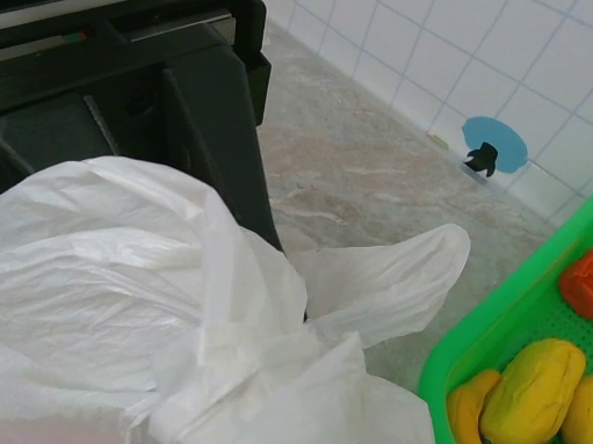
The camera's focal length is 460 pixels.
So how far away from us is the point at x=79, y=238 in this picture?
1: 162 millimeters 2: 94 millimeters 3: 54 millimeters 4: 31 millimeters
2
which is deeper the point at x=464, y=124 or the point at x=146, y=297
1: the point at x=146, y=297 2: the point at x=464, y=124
2
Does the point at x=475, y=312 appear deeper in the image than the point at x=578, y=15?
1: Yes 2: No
2
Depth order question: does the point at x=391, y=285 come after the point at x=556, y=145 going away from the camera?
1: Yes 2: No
2
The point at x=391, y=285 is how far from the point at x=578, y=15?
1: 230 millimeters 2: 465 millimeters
2
